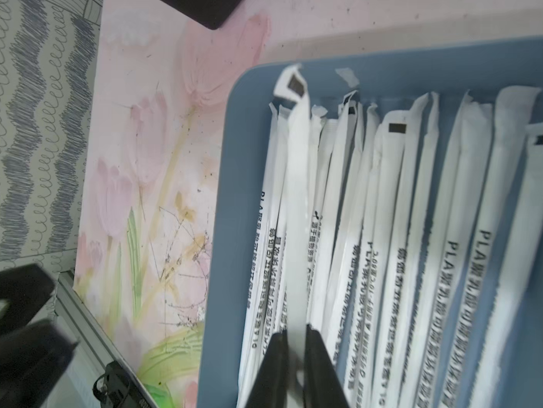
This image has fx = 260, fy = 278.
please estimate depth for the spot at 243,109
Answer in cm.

20.2 cm

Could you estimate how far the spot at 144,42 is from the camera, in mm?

318 mm

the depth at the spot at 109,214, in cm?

37.6 cm

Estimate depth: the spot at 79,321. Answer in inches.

17.4 in

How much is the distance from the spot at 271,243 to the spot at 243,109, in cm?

9.8 cm

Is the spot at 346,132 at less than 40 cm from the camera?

yes

